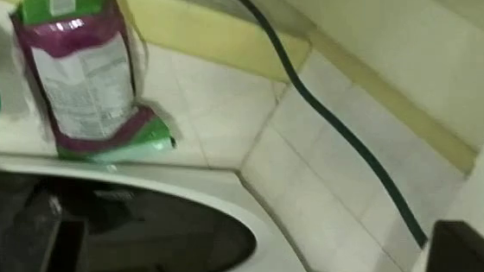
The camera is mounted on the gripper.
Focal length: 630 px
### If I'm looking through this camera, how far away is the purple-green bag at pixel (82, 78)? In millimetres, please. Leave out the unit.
600

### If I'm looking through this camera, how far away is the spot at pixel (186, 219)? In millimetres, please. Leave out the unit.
721

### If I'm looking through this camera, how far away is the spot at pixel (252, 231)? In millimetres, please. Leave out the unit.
715

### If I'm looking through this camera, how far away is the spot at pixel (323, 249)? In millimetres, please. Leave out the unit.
702

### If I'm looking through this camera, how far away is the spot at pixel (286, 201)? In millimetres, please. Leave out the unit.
760

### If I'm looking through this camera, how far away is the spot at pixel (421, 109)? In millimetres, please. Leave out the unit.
640

